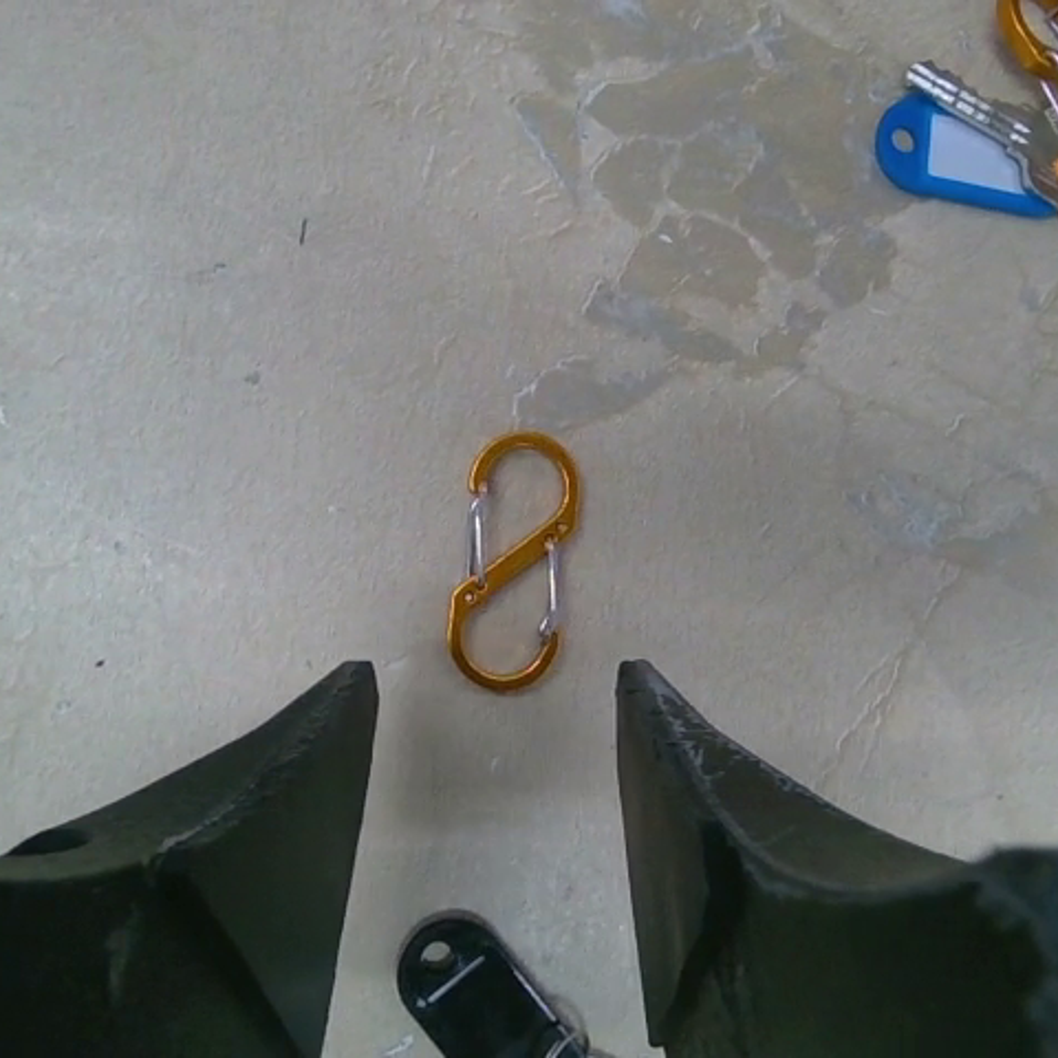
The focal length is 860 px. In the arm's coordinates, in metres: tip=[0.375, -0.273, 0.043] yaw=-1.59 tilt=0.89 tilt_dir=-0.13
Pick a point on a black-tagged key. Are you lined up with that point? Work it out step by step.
Black-tagged key: pixel (466, 981)
Going straight down, the gripper lands at: (483, 666)
Error right in the image ~ -0.004 m
Error up in the image ~ -0.063 m
Image right, in the arm's axes = (cos(yaw), sin(yaw)) = (cos(-1.59), sin(-1.59)) = (-0.019, -1.000)
Image up, in the arm's axes = (-sin(yaw), cos(yaw)) = (1.000, -0.019)
Move = error right * image right + error up * image up = -0.004 * (-0.019, -1.000) + (-0.063) * (1.000, -0.019) = (-0.063, 0.005) m
Target = tip + move = (0.375, -0.273) + (-0.063, 0.005) = (0.312, -0.268) m
Distance to move = sqrt((-0.063)**2 + 0.005**2) = 0.063 m
Lined up (within 0.02 m)? 0.063 >= 0.02, so no
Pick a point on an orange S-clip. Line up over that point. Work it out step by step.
Orange S-clip: pixel (512, 563)
Going straight down, the gripper lands at: (483, 666)
Error right in the image ~ 0.006 m
Error up in the image ~ 0.021 m
Image right, in the arm's axes = (cos(yaw), sin(yaw)) = (cos(-1.59), sin(-1.59)) = (-0.019, -1.000)
Image up, in the arm's axes = (-sin(yaw), cos(yaw)) = (1.000, -0.019)
Move = error right * image right + error up * image up = 0.006 * (-0.019, -1.000) + 0.021 * (1.000, -0.019) = (0.021, -0.006) m
Target = tip + move = (0.375, -0.273) + (0.021, -0.006) = (0.396, -0.279) m
Distance to move = sqrt(0.021**2 + (-0.006)**2) = 0.022 m
Lined up before the move (within 0.02 m)? 0.022 >= 0.02, so no
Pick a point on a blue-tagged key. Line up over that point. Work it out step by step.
Blue-tagged key: pixel (966, 159)
Going straight down, the gripper lands at: (483, 666)
Error right in the image ~ 0.106 m
Error up in the image ~ 0.110 m
Image right, in the arm's axes = (cos(yaw), sin(yaw)) = (cos(-1.59), sin(-1.59)) = (-0.019, -1.000)
Image up, in the arm's axes = (-sin(yaw), cos(yaw)) = (1.000, -0.019)
Move = error right * image right + error up * image up = 0.106 * (-0.019, -1.000) + 0.110 * (1.000, -0.019) = (0.108, -0.108) m
Target = tip + move = (0.375, -0.273) + (0.108, -0.108) = (0.483, -0.381) m
Distance to move = sqrt(0.108**2 + (-0.108)**2) = 0.153 m
Lined up before the move (within 0.02 m)? 0.153 >= 0.02, so no
